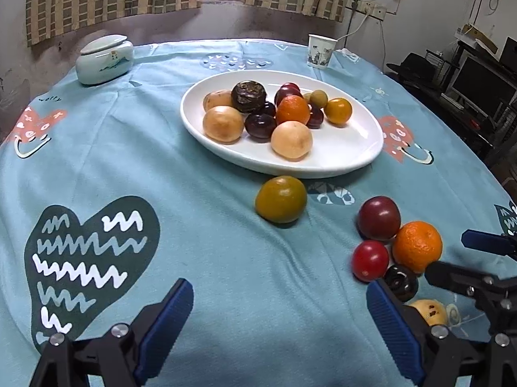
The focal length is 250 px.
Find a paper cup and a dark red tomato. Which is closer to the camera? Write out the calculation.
Paper cup: pixel (320, 46), depth ≈ 48.5 cm
Dark red tomato: pixel (369, 263), depth ≈ 17.1 cm
Comparison: 17.1 < 48.5
Closer: dark red tomato
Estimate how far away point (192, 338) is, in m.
0.135
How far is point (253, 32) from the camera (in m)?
0.940
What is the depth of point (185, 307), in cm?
10.1
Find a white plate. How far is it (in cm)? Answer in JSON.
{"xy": [340, 150], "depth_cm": 28.7}
